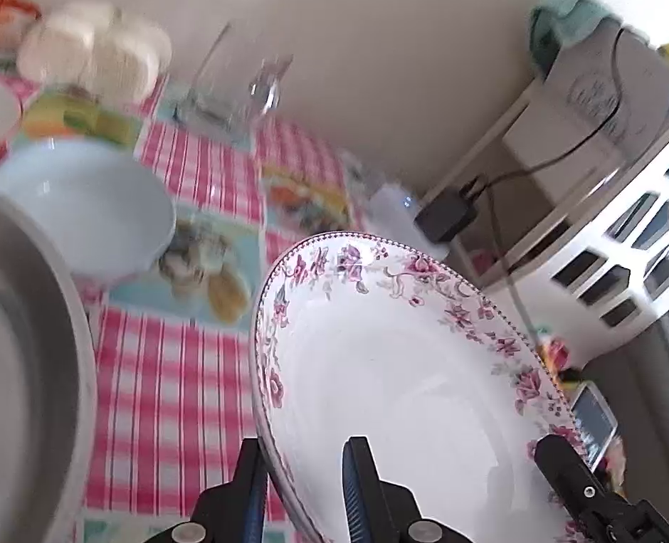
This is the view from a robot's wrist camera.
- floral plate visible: Y
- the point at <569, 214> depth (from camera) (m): 0.514
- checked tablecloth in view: Y
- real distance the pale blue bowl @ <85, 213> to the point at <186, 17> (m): 0.382
